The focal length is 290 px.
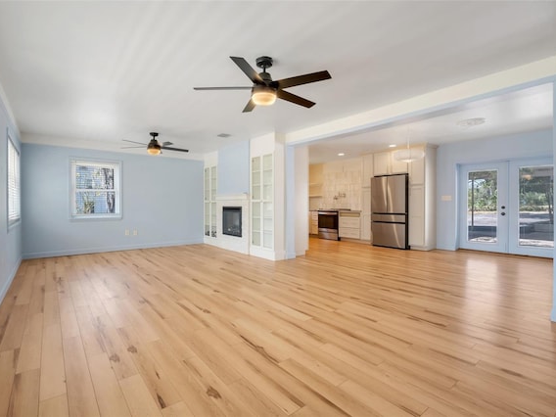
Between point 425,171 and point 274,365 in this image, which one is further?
point 425,171

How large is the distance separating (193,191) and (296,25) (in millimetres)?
6335

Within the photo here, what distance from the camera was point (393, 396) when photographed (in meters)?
1.66

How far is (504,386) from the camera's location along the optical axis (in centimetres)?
179

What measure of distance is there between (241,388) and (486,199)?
23.9ft

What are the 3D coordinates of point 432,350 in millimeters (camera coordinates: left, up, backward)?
(-1159, -1071, -2196)

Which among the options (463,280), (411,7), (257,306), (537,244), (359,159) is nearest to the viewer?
(411,7)

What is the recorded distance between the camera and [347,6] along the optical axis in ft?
6.78

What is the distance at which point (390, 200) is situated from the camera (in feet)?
24.5

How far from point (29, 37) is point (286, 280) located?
3.78m

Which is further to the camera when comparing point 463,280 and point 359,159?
point 359,159

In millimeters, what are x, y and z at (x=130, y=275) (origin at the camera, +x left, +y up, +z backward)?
(2297, -1040, -4437)

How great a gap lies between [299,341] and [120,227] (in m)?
6.06

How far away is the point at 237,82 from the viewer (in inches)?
130

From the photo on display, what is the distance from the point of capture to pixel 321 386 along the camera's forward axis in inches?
69.0

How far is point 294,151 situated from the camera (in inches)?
238

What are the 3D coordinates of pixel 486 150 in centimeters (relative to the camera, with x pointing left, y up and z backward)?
(-469, 131, -658)

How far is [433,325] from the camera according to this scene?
2.65 metres

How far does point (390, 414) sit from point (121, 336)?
209 centimetres

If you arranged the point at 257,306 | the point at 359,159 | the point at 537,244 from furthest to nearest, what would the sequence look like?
the point at 359,159 → the point at 537,244 → the point at 257,306

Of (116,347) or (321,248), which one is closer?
(116,347)

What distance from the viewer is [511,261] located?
5609 mm

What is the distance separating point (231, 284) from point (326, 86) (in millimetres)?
2826
